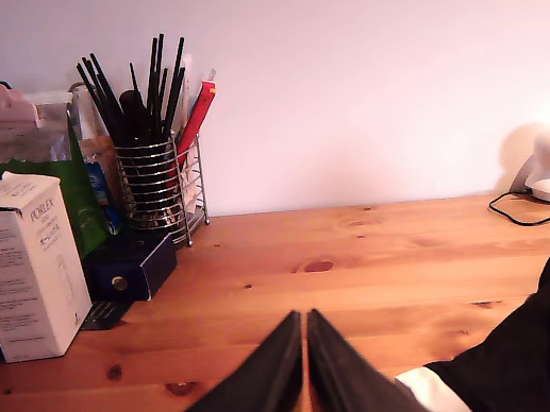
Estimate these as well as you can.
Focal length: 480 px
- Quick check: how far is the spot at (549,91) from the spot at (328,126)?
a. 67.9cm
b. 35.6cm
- b.
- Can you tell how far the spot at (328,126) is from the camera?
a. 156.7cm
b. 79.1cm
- b.
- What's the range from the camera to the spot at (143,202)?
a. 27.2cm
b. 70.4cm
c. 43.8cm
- b.
